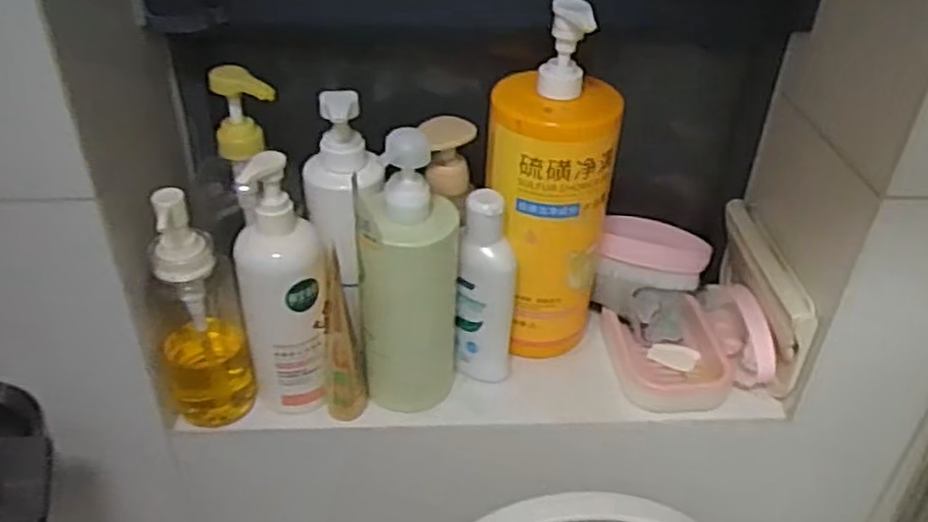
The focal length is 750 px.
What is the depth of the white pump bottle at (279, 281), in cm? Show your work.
Edge pixels: (279, 151), (282, 413)
Actual size: about 20.6 cm
Size in the image = sqrt((282 - 279)^2 + (413 - 151)^2) = 262 px
Distance from the camera = focal length * actual size / size in the image = 750 * 20.6 / 262 = 59.0 cm
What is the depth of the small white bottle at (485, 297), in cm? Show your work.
Edge pixels: (490, 188), (482, 381)
Actual size: about 16.6 cm
Size in the image = sqrt((490 - 482)^2 + (381 - 188)^2) = 193 px
Distance from the camera = focal length * actual size / size in the image = 750 * 16.6 / 193 = 64.5 cm
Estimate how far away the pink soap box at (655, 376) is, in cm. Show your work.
Edge pixels: (610, 358), (728, 358)
Actual size: about 10.9 cm
Size in the image = 728 - 610 = 118 px
Distance from the camera = focal length * actual size / size in the image = 750 * 10.9 / 118 = 69.3 cm
